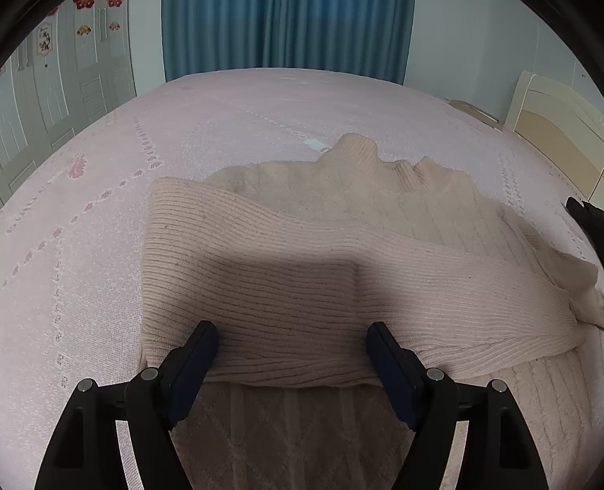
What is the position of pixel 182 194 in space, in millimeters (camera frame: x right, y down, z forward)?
(-80, -35, 150)

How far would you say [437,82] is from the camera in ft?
4.790

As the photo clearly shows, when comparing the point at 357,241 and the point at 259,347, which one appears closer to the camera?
the point at 259,347

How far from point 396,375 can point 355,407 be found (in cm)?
3.6

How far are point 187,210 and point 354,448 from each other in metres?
0.163

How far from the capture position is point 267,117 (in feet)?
1.181

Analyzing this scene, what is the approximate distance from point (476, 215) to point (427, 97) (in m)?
1.067

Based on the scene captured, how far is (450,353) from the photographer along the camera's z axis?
0.107 meters

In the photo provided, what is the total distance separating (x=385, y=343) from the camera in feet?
0.295

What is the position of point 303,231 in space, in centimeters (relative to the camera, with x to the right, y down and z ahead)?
(0.1, -0.9, 15.6)

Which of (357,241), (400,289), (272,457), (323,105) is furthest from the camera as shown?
(323,105)

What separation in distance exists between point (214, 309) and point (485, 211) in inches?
10.92

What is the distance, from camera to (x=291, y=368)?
0.103 metres

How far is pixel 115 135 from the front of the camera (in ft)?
1.130

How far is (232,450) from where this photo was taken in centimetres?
7.6

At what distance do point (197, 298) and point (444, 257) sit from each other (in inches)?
6.47

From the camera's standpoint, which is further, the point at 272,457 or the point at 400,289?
the point at 400,289

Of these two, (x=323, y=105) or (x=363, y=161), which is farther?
(x=323, y=105)

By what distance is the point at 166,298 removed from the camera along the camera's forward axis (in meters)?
0.113

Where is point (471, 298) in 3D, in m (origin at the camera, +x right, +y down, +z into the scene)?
(0.112, 0.033, 0.130)

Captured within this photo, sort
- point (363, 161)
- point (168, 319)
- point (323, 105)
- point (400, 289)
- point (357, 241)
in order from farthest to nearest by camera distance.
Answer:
point (323, 105) > point (363, 161) > point (357, 241) > point (400, 289) > point (168, 319)

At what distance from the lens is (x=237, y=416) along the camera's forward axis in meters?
0.087

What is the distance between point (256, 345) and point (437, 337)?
9.7 centimetres
